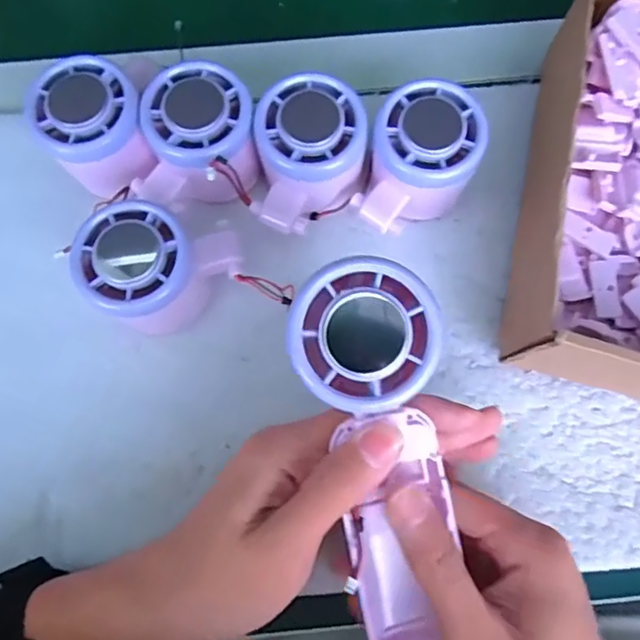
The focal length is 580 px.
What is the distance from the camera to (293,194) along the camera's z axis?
0.297m

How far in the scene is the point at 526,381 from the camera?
303 millimetres

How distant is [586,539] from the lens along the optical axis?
28.8 centimetres

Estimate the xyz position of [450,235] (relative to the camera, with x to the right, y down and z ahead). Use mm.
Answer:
(73, -47, 321)

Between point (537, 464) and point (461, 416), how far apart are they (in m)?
0.086

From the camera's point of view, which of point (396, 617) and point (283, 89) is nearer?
point (396, 617)

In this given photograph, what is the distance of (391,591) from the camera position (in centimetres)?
25.3

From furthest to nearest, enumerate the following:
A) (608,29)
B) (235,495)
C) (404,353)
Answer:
(608,29)
(235,495)
(404,353)

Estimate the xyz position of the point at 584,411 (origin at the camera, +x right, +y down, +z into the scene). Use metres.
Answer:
(0.139, 0.048, 0.299)

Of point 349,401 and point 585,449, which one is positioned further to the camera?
point 585,449

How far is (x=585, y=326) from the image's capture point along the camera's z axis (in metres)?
0.267

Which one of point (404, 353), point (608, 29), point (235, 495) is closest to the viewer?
point (404, 353)

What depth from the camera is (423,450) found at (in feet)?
0.753

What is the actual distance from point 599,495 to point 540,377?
0.215ft

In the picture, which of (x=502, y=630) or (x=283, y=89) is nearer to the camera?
(x=502, y=630)

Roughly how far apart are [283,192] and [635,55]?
0.611 feet

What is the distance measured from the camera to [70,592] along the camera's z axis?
9.73 inches

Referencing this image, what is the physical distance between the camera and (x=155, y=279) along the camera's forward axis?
272mm

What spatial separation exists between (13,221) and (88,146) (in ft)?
0.351

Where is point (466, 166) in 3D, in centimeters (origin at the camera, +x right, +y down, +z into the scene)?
(7.1, -7.5, 28.0)

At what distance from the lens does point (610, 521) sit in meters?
0.285

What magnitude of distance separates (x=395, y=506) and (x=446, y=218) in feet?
0.553

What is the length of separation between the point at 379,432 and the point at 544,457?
126 millimetres
